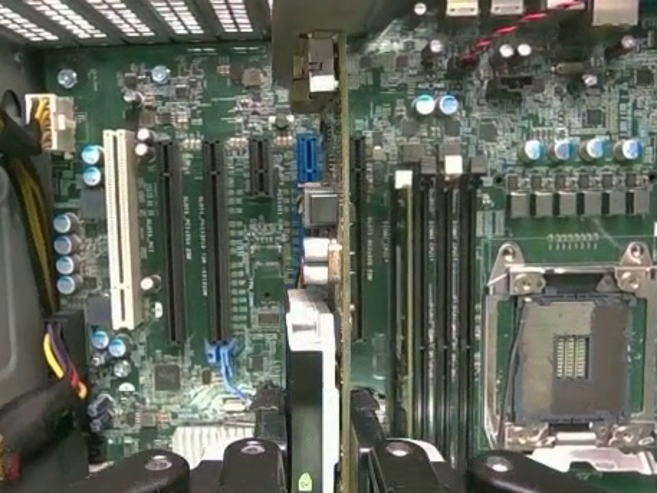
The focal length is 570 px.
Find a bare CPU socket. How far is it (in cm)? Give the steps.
Position in the image: (570, 357)
Edges: (574, 295), (574, 421)
Size in pixels = 421 - 295 = 126 px
Physical size ≈ 5.8 cm
Distance = focal length * physical size / size in pixels = 570 * 5.8 / 126 = 26.2 cm
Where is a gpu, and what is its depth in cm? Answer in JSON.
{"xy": [314, 357], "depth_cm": 13.0}
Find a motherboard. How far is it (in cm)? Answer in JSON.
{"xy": [180, 98], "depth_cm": 25.0}
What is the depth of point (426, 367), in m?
0.255
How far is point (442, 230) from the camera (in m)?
0.248
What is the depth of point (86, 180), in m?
0.247
